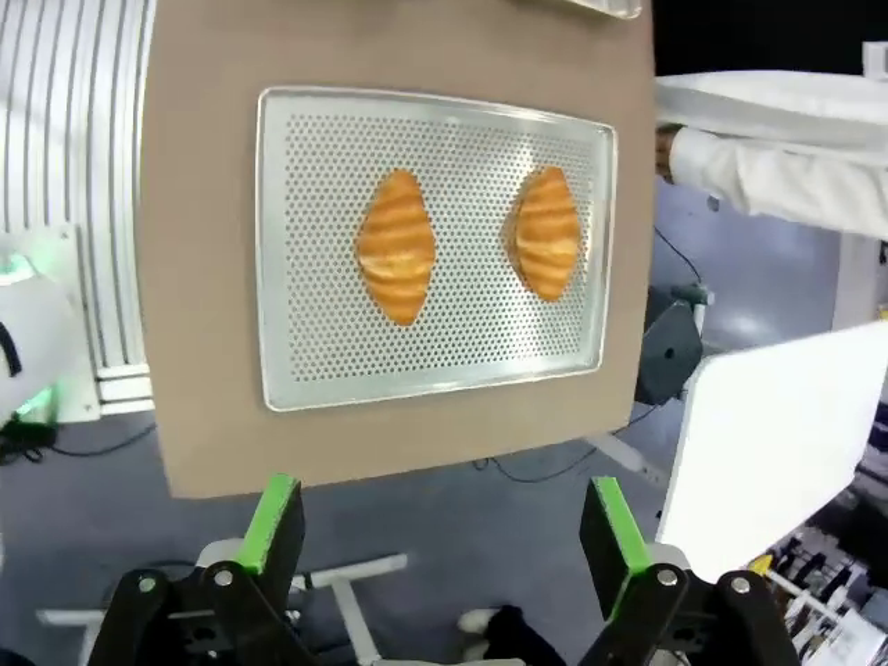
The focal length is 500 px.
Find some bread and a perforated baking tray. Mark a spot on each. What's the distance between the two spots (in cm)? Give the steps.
Bread: pixel (396, 239), depth ≈ 44.4 cm
Perforated baking tray: pixel (328, 142), depth ≈ 43.9 cm
Offset across the image ≈ 11.6 cm
Depth offset = 44.4 - 43.9 = 0.5 cm
Total distance = √(offset across the image² + depth offset²) = √(11.6² + 0.5²) = 11.6 cm
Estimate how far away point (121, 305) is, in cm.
51.1
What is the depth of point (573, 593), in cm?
215.6
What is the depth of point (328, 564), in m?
1.588
